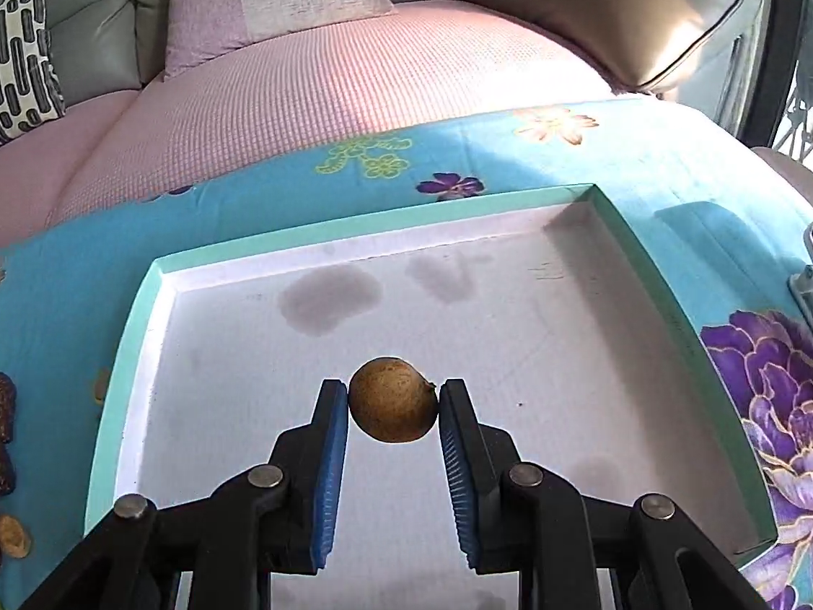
**Going by the photo, to move the brown fruit at (392, 400) to where the white tray at (532, 305) is, would you go right or left? Return JSON.**
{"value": "right"}

**Camera-relative depth: does the brown fruit at (392, 400) move closer or farther to get to the white tray at (532, 305)? Return JSON.**
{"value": "farther"}

**From the white tray at (532, 305), is the brown fruit at (392, 400) down or up in the frame? Return JSON.**
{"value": "down"}

**Does the width of the brown fruit at (392, 400) exceed 50 millimeters? Return JSON.**
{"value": false}

